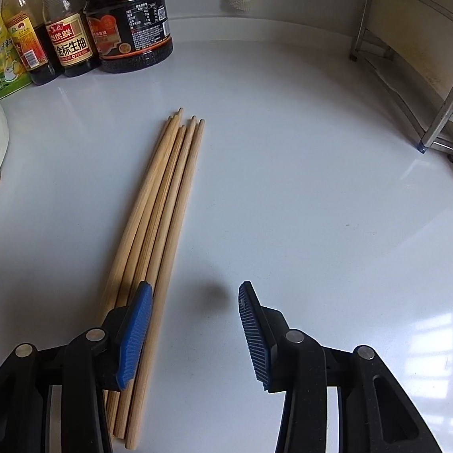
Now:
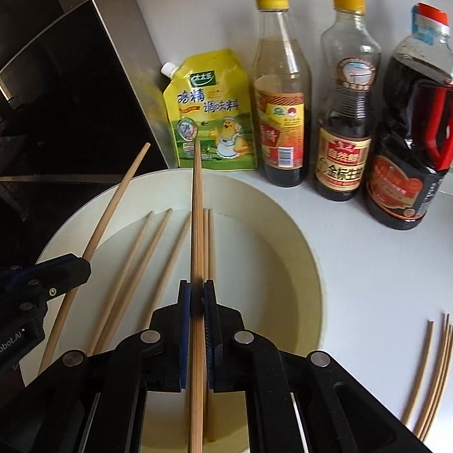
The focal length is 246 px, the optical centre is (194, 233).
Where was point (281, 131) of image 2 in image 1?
[20, 42]
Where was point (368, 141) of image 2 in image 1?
[74, 16]
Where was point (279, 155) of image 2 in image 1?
[27, 59]
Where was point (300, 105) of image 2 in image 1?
[26, 19]
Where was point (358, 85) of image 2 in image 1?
out of view
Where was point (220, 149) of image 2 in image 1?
[6, 76]
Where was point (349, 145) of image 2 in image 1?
[58, 25]
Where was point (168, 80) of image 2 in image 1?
out of view
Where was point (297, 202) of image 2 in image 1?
[48, 88]
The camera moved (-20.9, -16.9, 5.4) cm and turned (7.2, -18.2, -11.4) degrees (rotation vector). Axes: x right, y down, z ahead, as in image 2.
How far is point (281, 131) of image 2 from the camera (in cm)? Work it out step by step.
Match in image 1: (20, 42)
Lens distortion: too large to triangulate
Depth by eye ≈ 23.9 cm
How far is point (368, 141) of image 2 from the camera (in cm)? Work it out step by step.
Match in image 1: (74, 16)
Lens distortion: too large to triangulate
Depth by eye ≈ 19.7 cm
